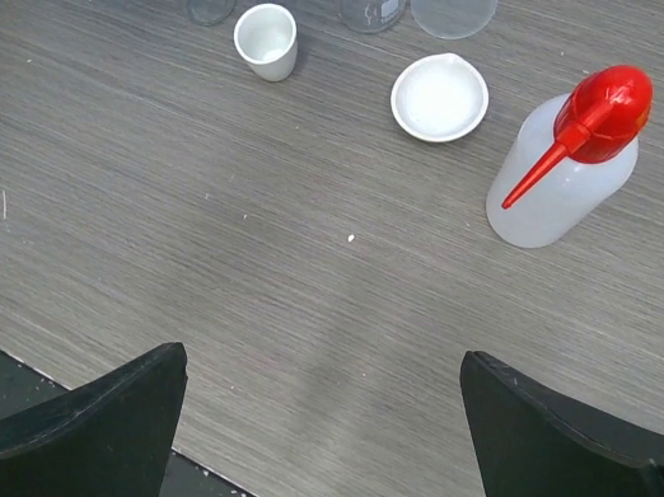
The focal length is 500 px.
how far left or right do the fingers have to go to be in line with the white dish seen at (439,95)
Right: 3.1 inches
Tell me the sideways offset of the small white cup relative to the end effector.
Left: 1.8 inches
How much space is there between your fingertips and the bottle seen at (584,164)?
6.7 inches
Along the gripper's pointing direction, would the small white cup lie beyond a 30 inches advance?
No
